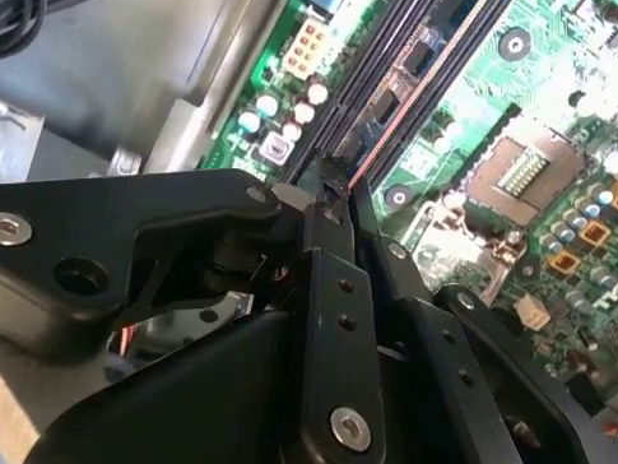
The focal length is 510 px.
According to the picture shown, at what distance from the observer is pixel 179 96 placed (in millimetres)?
215

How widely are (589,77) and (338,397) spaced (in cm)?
18.1

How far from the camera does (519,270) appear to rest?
0.239m

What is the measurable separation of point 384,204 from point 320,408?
164mm

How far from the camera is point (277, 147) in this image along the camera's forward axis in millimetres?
203

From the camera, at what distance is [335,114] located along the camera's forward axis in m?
0.195

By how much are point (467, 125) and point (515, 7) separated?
0.047 metres

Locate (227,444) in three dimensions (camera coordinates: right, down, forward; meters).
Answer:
(-0.010, 0.026, 0.063)

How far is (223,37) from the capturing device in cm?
20.1

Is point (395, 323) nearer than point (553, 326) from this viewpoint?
Yes

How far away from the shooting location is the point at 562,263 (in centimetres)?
22.9

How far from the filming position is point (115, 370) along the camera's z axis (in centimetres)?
7.4

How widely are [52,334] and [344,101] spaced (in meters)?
0.150

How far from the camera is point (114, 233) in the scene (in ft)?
0.260

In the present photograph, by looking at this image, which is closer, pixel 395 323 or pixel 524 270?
pixel 395 323

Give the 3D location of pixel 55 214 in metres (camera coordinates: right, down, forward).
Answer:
(-0.039, -0.003, 0.077)

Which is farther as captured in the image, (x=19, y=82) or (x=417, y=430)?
(x=19, y=82)

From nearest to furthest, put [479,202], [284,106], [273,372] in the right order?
[273,372] → [284,106] → [479,202]

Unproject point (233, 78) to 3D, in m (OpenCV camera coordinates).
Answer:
(-0.031, -0.063, 0.204)

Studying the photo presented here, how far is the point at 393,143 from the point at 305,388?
14.8 cm

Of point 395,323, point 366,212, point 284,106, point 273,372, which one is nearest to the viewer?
point 273,372

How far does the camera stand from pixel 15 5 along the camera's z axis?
0.177 metres

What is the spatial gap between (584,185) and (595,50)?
0.057 m
